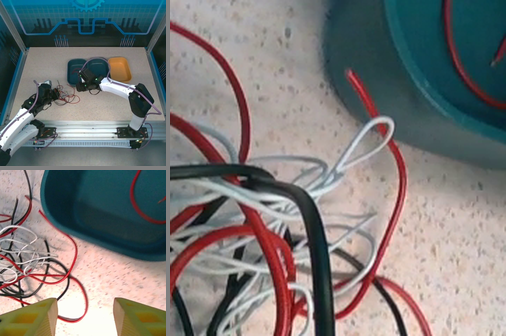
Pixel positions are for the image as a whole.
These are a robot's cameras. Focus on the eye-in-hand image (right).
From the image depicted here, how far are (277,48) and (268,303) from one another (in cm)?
11.6

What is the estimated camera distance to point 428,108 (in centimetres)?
21.4

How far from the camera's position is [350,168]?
0.263 m

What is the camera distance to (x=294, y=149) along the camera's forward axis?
0.249 meters

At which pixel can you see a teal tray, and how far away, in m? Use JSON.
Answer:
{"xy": [361, 59], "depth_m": 0.232}

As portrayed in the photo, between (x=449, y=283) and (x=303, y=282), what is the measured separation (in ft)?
0.291

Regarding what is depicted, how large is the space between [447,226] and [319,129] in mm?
89

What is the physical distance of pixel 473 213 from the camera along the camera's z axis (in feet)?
0.987

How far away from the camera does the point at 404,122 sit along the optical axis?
0.241 m

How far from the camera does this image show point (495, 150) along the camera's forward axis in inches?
9.61

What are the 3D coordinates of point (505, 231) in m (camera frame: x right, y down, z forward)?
(0.095, 0.036, 0.311)

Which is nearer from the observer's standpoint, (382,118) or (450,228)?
(382,118)

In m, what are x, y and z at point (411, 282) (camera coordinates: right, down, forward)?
(0.036, 0.056, 0.270)

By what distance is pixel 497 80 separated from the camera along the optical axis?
0.326 m

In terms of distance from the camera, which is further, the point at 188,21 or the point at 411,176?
the point at 411,176

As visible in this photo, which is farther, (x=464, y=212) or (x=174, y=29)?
(x=464, y=212)

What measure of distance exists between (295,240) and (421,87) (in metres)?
0.083

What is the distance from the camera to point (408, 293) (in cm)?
26.7

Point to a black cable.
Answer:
[320, 283]
